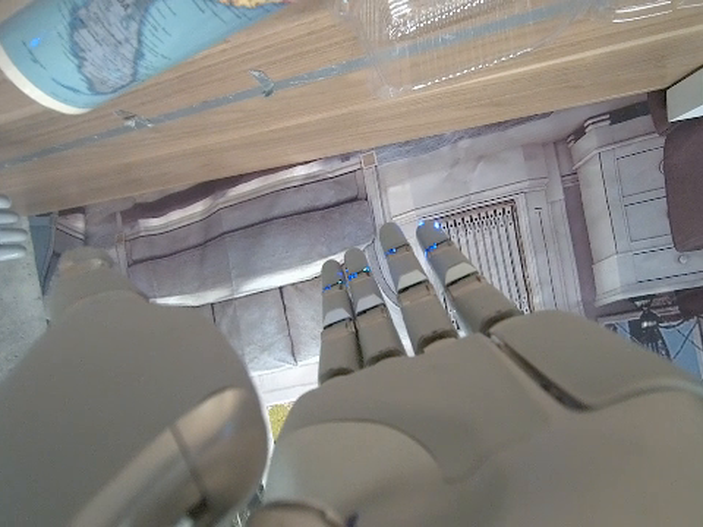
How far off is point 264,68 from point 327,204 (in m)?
0.330

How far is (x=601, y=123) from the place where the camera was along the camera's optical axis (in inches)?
20.64

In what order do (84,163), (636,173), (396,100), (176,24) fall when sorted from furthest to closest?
(636,173) → (84,163) → (396,100) → (176,24)

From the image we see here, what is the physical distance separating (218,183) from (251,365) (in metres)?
0.342

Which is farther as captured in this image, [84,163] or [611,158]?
[611,158]

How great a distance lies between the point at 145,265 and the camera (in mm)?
710

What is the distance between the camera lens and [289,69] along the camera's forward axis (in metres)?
0.310

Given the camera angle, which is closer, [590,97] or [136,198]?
[590,97]

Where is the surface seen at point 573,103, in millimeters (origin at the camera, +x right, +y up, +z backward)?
(330, 220, -511)

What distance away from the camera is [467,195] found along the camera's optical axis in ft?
1.849

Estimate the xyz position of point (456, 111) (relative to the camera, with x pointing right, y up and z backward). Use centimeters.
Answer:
(14.6, 19.6, -47.4)

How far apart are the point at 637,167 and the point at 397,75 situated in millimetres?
430

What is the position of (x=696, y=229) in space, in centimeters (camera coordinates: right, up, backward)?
(50.5, 4.5, -50.4)

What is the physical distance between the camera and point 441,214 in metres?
0.576

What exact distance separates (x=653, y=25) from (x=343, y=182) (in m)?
0.424

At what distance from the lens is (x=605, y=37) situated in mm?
340

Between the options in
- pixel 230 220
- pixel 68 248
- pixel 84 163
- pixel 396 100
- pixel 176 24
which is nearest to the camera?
pixel 176 24

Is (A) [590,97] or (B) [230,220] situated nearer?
(A) [590,97]

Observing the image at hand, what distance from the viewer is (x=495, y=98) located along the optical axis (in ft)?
1.484

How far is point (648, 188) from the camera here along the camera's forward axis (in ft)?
1.692

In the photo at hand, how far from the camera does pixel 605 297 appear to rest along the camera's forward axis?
1.744 feet

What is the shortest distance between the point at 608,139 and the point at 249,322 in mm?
670

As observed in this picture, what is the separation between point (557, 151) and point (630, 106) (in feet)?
0.353
